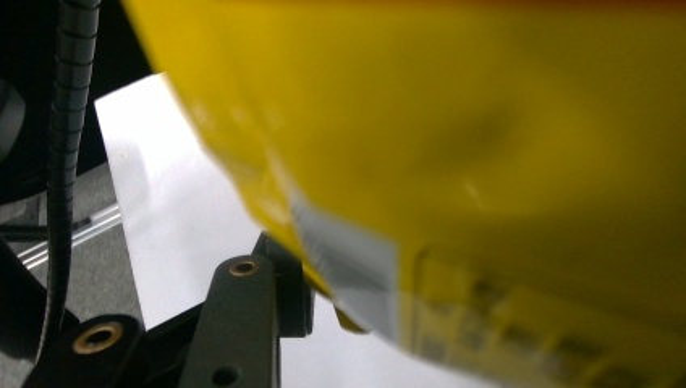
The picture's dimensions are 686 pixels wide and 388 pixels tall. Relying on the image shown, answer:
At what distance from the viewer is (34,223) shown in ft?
3.759

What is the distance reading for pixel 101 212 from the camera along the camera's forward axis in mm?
1128

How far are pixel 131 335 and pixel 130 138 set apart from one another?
11.20 inches

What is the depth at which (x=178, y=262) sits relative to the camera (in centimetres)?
21.2

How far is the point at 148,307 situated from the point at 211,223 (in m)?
0.059

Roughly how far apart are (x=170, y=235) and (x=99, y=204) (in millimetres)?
1154

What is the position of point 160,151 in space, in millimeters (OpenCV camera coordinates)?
(-144, -34, 278)

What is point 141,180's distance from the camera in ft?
0.857

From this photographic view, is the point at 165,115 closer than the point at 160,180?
No

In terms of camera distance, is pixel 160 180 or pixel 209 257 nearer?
pixel 209 257

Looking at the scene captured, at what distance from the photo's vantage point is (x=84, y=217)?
1130mm

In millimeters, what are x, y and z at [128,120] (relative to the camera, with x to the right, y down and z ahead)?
(-189, -65, 309)

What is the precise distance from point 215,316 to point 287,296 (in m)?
0.022

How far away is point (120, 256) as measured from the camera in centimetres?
103.5

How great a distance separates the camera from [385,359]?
16.2cm

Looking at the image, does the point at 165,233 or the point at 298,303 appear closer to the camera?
the point at 298,303

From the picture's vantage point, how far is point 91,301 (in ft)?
3.139
